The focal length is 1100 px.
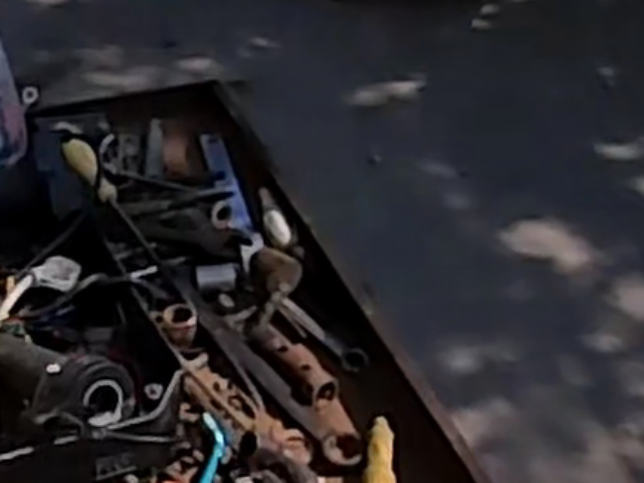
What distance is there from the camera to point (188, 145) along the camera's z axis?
99.8 cm

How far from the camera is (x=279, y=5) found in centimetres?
245.9

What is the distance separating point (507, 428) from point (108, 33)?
1.286 metres

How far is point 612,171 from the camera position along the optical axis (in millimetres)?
2151

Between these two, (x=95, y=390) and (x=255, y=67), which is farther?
(x=255, y=67)

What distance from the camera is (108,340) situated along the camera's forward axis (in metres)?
0.737

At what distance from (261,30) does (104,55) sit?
347mm

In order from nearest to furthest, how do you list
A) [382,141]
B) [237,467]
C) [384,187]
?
[237,467], [384,187], [382,141]

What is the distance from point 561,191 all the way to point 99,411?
1613 millimetres

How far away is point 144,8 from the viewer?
2.434m

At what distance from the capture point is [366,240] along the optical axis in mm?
1878

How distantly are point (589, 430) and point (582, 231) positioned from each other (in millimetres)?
484

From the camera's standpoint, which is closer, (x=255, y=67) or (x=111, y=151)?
(x=111, y=151)

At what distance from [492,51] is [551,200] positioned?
0.569 metres

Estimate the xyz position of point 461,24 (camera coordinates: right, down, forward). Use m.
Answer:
(0.321, -0.502, 2.567)

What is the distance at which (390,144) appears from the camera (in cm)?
219.6

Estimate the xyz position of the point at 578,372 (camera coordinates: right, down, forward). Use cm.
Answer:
(39.6, 20.3, 173.2)

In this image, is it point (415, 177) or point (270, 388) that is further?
point (415, 177)

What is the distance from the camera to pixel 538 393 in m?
1.693

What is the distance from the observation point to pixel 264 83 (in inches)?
90.99

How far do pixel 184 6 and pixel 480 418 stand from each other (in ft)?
4.047

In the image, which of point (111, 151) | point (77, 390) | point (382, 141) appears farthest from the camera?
point (382, 141)

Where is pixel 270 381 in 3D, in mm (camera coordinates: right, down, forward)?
(-36, 98, 768)
